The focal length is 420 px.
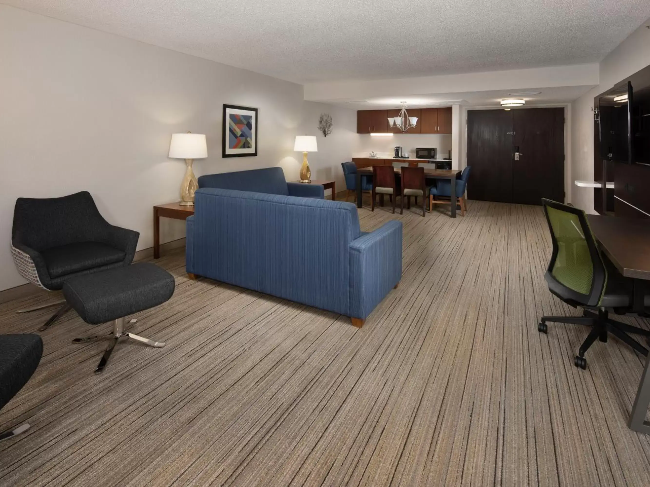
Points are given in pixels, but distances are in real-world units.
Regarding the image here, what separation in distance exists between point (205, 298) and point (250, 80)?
3.45m

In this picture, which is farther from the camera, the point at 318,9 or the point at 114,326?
the point at 318,9

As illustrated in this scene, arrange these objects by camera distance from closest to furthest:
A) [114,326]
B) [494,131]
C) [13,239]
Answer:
[114,326], [13,239], [494,131]

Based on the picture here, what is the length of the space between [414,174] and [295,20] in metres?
3.98

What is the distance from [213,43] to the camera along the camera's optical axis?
4072mm

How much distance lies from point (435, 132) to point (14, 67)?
7.22 m

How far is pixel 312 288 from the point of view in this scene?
2.95 metres

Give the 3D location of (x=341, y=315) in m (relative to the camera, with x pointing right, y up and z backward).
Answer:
(0.12, -0.52, -3.00)

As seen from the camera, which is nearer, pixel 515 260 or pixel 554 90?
pixel 515 260

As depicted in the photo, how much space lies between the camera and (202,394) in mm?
2075

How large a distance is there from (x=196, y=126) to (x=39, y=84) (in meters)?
1.75

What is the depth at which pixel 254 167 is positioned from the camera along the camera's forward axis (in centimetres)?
589

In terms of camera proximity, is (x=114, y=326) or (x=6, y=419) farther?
(x=114, y=326)

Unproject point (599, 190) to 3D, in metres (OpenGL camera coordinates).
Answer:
(3.03, 0.59, -4.61)

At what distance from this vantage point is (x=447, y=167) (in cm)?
855

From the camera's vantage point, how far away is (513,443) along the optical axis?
172 cm

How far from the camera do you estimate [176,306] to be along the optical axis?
10.4ft

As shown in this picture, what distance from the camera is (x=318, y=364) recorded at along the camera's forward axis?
2.36 metres

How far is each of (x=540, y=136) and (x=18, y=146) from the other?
26.6 ft

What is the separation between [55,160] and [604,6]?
4416 mm

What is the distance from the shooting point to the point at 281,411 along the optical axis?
6.38 feet

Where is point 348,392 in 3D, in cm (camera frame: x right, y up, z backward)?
(12, -75, -209)

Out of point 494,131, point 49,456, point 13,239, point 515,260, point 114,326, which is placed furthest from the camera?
point 494,131
